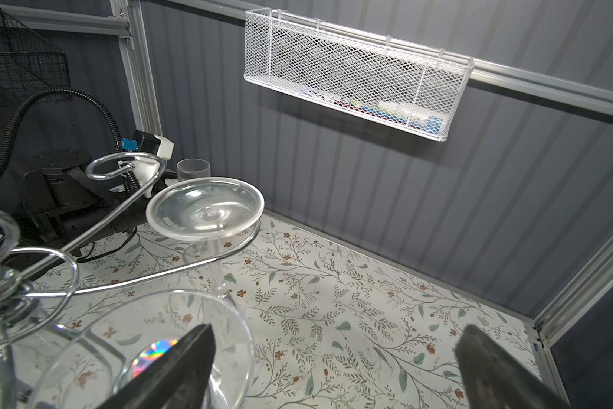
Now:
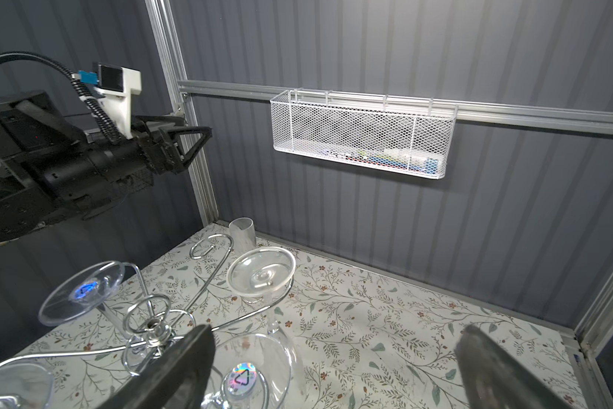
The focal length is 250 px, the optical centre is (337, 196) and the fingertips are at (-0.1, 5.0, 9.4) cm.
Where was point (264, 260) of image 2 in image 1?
[215, 195]
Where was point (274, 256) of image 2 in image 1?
[231, 192]
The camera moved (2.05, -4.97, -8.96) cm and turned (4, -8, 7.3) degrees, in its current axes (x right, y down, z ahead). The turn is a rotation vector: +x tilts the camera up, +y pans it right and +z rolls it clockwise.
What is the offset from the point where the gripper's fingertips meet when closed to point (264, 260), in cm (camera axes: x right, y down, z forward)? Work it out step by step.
In image 1: (215, 195)
Lens distortion: small, but non-square pixels can throw off triangulation
Estimated depth ≈ 28.1 cm
Right of the camera ≈ -8.1 cm
Down from the camera ≈ 6.7 cm
Offset = (right, down, depth) - fingertips = (-8.1, 6.7, 28.1) - (-0.1, 5.0, 9.4) = (-8.0, 1.7, 18.7) cm
Between the fingers? no
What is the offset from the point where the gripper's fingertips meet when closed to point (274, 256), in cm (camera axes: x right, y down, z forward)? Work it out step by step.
In image 1: (231, 192)
Lens distortion: small, but non-square pixels can throw off triangulation
Estimated depth ≈ 28.6 cm
Right of the camera ≈ -7.2 cm
Down from the camera ≈ 6.4 cm
Offset = (right, down, depth) - fingertips = (-7.2, 6.4, 28.6) - (-0.1, 5.0, 9.4) = (-7.1, 1.4, 19.2) cm
Between the fingers? no
